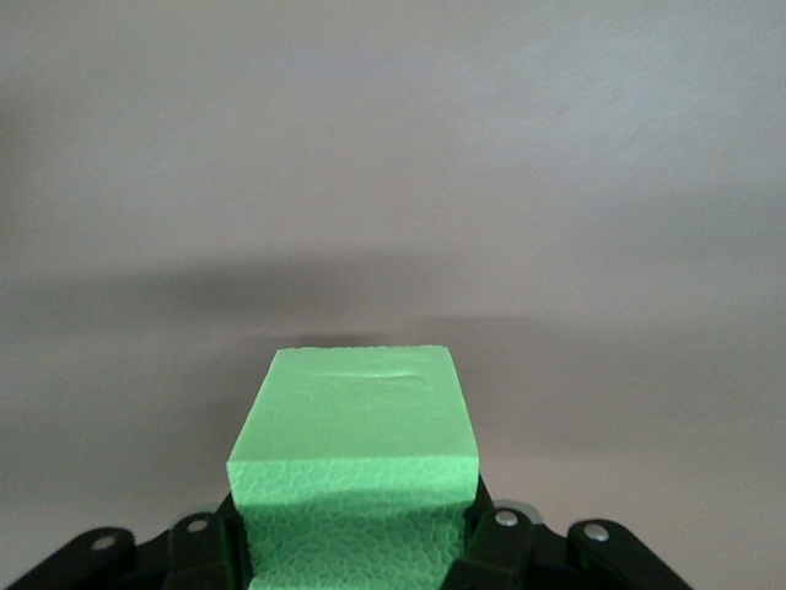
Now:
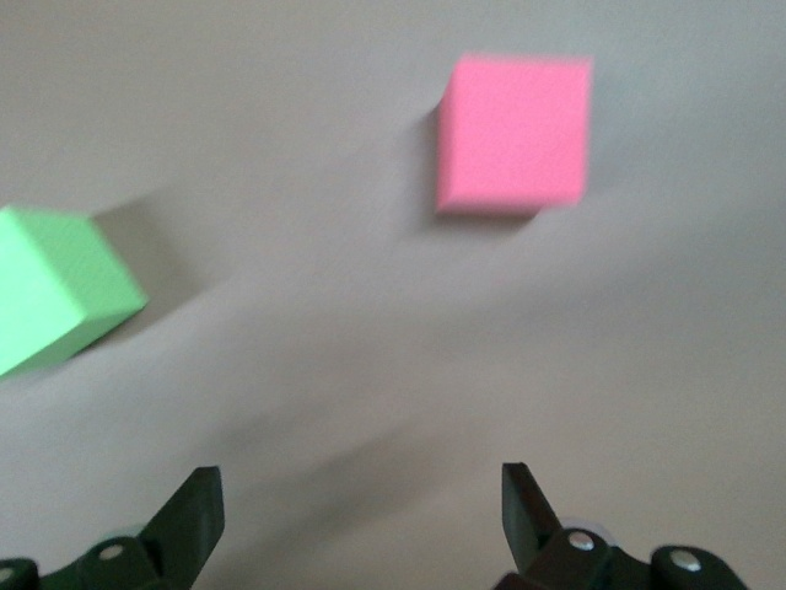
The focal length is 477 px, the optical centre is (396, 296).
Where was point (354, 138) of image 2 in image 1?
out of view
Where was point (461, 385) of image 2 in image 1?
[703, 150]
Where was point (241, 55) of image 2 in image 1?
out of view
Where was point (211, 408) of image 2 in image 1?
[375, 76]
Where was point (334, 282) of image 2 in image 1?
out of view
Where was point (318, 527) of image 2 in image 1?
[451, 278]
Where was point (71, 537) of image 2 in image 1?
[150, 193]
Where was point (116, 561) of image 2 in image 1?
on the gripper
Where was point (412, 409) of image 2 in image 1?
[627, 162]
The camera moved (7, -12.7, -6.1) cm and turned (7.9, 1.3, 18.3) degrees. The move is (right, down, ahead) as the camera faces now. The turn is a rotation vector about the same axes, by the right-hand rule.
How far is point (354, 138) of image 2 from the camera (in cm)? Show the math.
Same point in image 1: out of view, so can't triangulate
Depth ≈ 26.6 cm
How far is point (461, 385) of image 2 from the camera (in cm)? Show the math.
Same point in image 1: (703, 150)
Lens distortion: small
Corrected for the turn = (703, 150) rotated by (-7.9, -1.3, -18.3) degrees = (628, 139)
Shift in y = 139 - 385 = -246 px
Pixels from centre = 139 - 296 = -157 px
Depth = (focal length * move down - pixels from centre * move ahead) / shift = (477 * (-12.7) - (-157) * (-6.1)) / (-246) = (-6057.9 - 957.7) / (-246) = -7015.6 / (-246) = 28.5 cm
